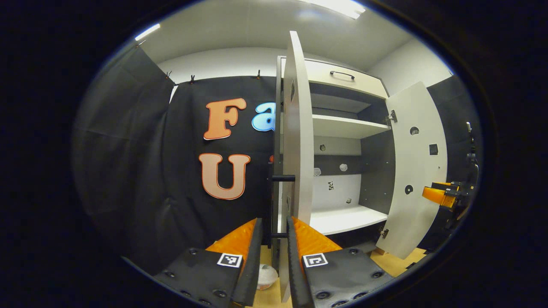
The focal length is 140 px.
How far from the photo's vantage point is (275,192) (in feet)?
1.26

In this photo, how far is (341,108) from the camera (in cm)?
67.8

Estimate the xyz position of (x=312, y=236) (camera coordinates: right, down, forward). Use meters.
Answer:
(0.032, 0.075, 0.090)

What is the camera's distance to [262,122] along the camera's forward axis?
0.83 metres

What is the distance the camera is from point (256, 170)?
0.81 meters

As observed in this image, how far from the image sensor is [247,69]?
127.2cm

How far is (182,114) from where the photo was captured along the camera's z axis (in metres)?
0.76

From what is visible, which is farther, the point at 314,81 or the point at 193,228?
the point at 193,228

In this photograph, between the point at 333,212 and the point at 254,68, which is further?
the point at 254,68

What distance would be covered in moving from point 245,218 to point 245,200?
14.7 cm

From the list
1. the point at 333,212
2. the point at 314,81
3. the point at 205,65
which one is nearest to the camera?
the point at 314,81

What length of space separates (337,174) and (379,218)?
14.27 inches

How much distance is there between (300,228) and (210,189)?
2.642 feet

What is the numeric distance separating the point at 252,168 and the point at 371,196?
0.71 m

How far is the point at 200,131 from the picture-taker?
791 mm

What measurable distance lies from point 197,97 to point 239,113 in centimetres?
37.2

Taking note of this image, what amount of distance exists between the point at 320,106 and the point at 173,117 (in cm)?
93.8

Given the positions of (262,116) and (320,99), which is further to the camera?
(262,116)

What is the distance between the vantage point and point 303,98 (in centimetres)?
14.4

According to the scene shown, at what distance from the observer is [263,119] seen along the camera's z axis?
834mm

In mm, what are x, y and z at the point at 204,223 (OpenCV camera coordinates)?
(-478, 541, 756)

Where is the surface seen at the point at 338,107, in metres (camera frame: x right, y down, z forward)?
(0.366, -0.308, 0.660)

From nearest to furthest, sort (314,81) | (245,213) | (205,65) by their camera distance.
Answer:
(314,81) < (245,213) < (205,65)
